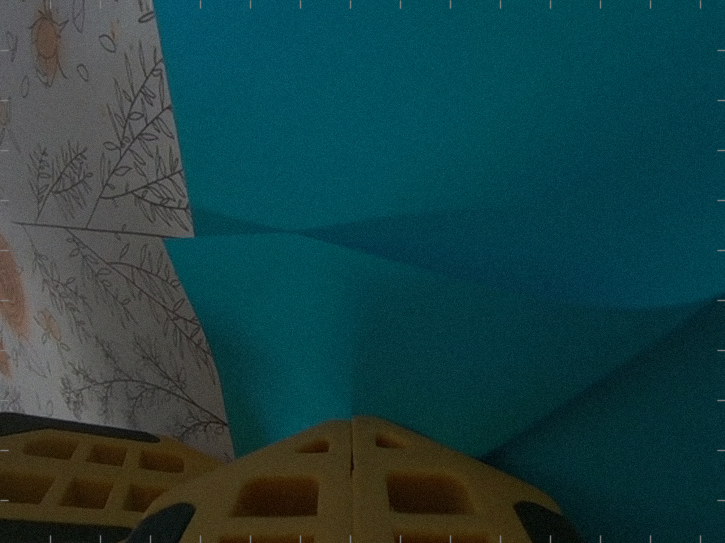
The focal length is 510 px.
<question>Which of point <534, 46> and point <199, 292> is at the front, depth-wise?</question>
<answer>point <534, 46></answer>
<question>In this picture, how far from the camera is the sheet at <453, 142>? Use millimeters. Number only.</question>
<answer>66</answer>
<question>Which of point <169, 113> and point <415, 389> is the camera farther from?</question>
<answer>point <169, 113></answer>
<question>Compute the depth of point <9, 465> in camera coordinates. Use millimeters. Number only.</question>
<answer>99</answer>
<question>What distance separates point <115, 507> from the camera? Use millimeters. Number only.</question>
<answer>94</answer>
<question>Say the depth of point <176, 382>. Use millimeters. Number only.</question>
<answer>136</answer>
